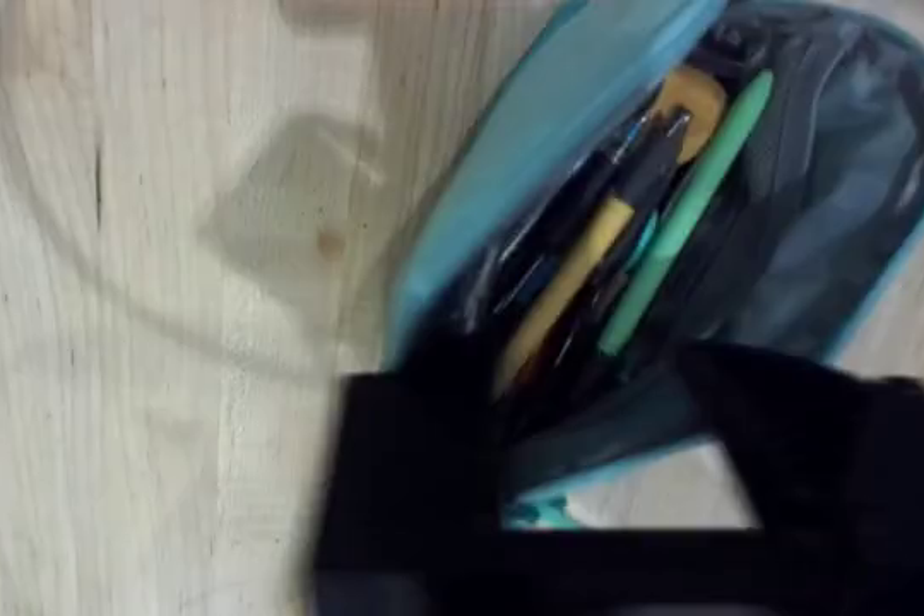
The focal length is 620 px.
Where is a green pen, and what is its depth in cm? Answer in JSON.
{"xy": [714, 163], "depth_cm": 22.4}
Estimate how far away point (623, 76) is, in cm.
16.3
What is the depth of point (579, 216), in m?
0.216
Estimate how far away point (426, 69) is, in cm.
23.1
